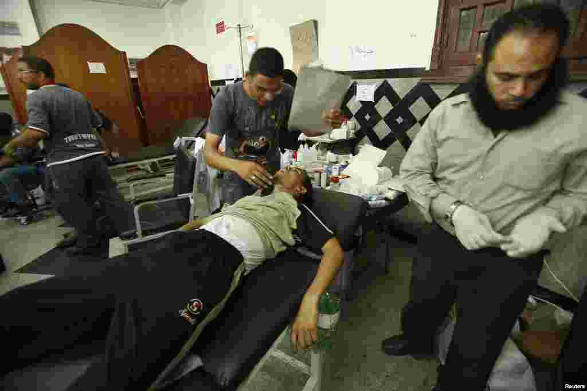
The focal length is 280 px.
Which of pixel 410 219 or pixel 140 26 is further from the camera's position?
pixel 140 26

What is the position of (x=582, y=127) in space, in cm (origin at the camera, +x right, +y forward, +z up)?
(84, 81, 20)

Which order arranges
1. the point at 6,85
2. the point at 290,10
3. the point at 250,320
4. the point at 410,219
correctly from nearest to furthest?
1. the point at 250,320
2. the point at 410,219
3. the point at 290,10
4. the point at 6,85

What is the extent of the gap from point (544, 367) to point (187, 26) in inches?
251

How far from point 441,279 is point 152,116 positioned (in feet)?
16.6

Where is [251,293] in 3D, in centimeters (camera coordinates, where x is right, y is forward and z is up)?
(-18, 118, -41)

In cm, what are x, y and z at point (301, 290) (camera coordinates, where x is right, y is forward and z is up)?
(4, 118, -40)

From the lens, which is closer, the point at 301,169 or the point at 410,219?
the point at 301,169

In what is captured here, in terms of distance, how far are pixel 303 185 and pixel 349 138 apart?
1.01 meters

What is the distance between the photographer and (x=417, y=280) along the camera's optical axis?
116cm

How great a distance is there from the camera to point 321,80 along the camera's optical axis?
66.4 inches

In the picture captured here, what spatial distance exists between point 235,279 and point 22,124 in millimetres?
4609

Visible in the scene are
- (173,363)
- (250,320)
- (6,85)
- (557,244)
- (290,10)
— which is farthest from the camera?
(6,85)

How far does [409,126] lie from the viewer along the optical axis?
2.18 meters

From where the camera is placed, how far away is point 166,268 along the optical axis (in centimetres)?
104

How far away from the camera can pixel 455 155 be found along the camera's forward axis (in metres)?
1.01

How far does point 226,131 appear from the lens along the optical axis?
1.71 metres

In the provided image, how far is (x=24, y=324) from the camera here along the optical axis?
35.1 inches

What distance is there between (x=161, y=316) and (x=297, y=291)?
52cm

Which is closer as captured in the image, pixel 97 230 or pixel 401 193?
pixel 401 193

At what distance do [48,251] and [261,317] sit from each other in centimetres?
275

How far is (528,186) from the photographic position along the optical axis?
0.88 m

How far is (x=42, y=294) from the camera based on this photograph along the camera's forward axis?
946 millimetres
